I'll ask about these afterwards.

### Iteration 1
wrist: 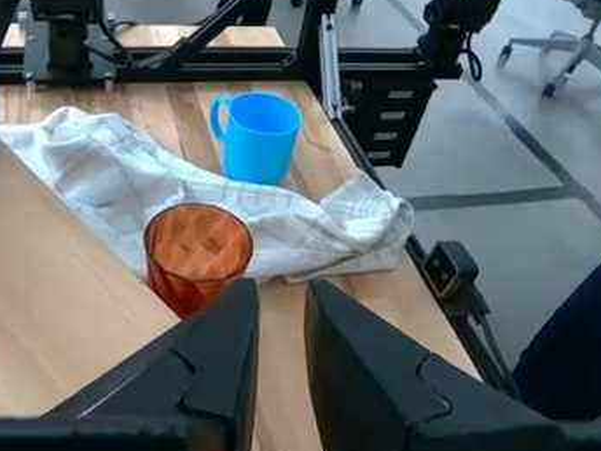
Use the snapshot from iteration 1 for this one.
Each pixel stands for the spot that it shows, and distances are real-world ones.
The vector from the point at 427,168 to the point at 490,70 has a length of 1.1 m.
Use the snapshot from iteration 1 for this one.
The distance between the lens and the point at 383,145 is 1.0 m.

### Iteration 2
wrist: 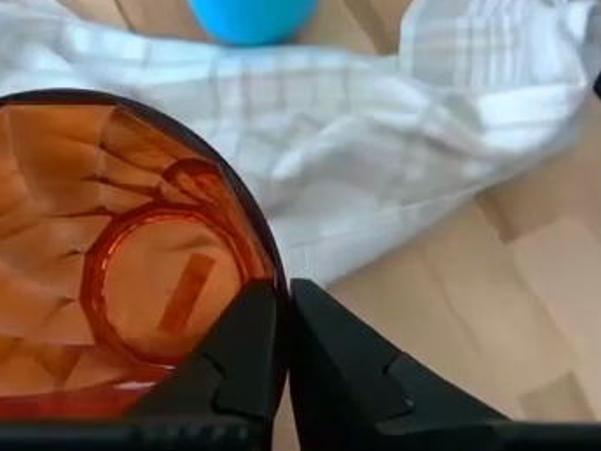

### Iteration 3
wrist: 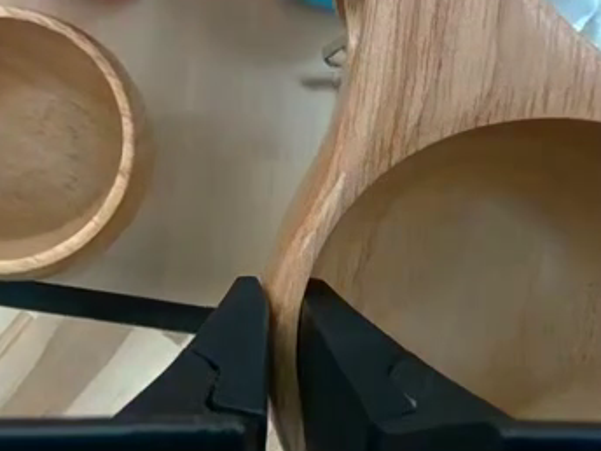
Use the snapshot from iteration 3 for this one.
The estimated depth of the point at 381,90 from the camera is 0.1 m.
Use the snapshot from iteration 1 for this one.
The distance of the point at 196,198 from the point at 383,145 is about 0.5 m.

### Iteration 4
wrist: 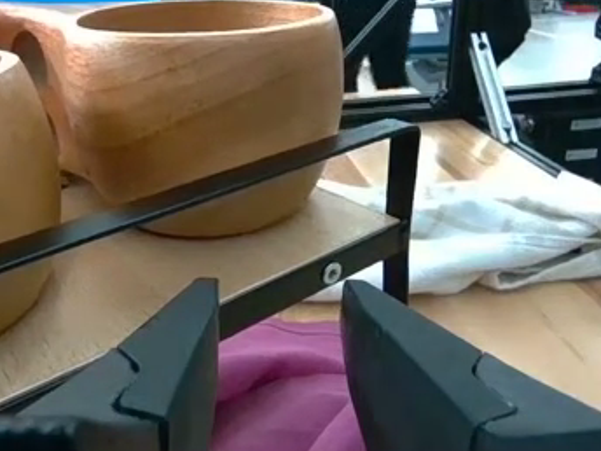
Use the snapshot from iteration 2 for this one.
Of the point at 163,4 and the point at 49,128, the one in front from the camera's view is the point at 49,128.
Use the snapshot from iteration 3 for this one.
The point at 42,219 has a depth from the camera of 0.2 m.
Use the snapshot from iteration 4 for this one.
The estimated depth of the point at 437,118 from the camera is 0.8 m.
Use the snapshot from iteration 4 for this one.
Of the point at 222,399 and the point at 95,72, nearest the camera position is the point at 95,72.
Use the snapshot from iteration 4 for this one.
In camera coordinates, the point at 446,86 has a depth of 0.8 m.
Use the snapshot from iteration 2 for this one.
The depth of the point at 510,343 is 0.3 m.
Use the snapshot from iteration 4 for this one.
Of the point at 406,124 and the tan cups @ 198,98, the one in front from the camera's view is the tan cups @ 198,98.
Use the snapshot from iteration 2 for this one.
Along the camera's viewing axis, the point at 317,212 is 0.3 m out.
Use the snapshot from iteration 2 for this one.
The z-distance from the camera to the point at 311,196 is 0.3 m.
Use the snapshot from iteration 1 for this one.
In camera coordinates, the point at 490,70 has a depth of 3.1 m.
